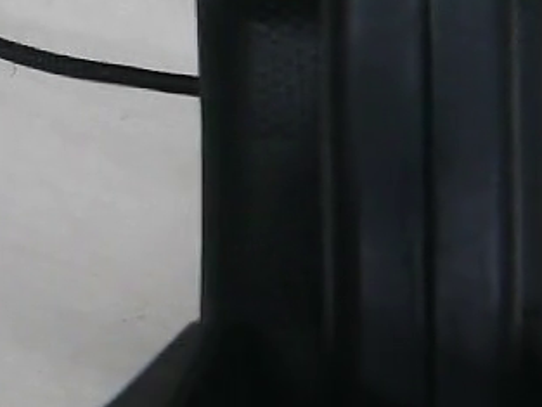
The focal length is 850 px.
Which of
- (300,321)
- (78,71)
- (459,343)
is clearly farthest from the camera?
(78,71)

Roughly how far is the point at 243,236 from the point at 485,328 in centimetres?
3.8

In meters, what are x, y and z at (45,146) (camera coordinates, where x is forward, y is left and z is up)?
(0.300, 0.077, 0.020)

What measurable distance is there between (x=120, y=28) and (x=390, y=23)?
0.718 ft

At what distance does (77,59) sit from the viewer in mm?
297

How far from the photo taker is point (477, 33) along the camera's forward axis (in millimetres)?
90

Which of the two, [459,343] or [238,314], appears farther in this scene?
[238,314]

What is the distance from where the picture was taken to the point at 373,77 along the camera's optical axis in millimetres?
91

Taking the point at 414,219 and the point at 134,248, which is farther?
the point at 134,248

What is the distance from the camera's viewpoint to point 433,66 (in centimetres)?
9.0

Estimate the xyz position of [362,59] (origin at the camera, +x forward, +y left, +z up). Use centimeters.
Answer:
(9.1, -1.0, 1.5)

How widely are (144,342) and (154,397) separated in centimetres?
21.3

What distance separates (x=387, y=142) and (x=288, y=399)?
42 millimetres

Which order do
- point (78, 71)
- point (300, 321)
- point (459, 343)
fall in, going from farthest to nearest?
point (78, 71), point (300, 321), point (459, 343)

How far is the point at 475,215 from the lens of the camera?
9.0 cm

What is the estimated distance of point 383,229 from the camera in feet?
0.296

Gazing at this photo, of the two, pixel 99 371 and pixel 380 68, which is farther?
pixel 99 371

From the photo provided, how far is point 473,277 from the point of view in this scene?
3.54 inches

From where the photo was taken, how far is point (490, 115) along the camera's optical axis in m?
0.090

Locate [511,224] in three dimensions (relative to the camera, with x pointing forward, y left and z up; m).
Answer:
(0.091, -0.026, -0.002)

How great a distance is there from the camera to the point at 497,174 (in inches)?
3.56

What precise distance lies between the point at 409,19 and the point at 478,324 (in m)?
0.033

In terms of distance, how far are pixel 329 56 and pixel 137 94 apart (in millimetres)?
211
